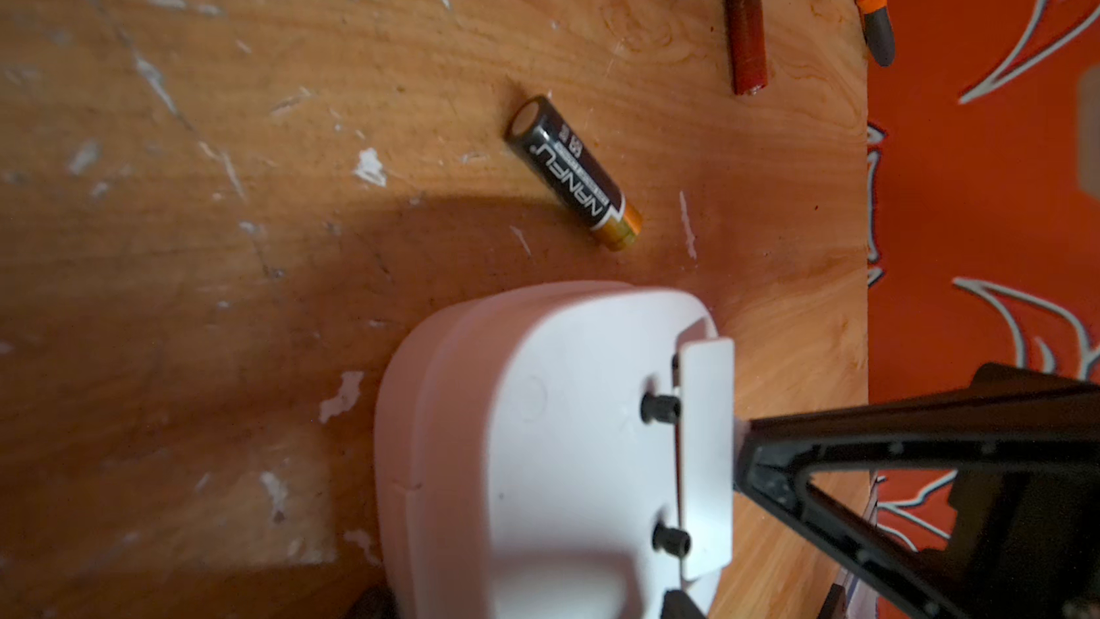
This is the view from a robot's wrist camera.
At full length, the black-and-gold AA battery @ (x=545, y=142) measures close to 5.0 cm.
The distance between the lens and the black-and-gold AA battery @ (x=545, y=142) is 11.1 cm.
